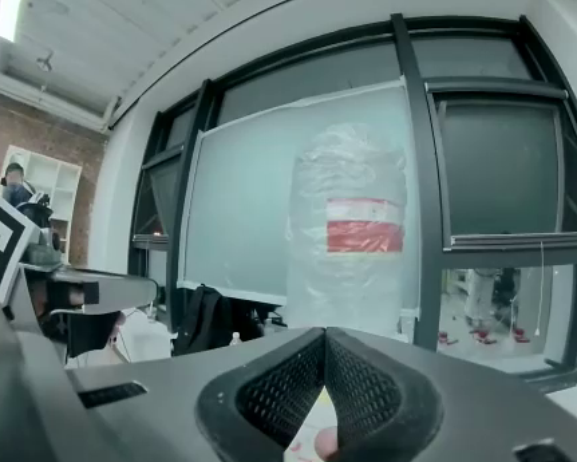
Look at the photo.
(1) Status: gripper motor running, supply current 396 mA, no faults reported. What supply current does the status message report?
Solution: The reported supply current is 396 mA.
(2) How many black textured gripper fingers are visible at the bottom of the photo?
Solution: There are two black textured gripper fingers.
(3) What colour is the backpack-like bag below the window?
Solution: The bag is black.
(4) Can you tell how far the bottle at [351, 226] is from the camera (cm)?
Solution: Depth: 33.5 cm.
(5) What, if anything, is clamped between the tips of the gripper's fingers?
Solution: Nothing; the tips are closed together
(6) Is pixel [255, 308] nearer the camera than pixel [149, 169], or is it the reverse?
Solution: Pixel [255, 308], by the look of it.
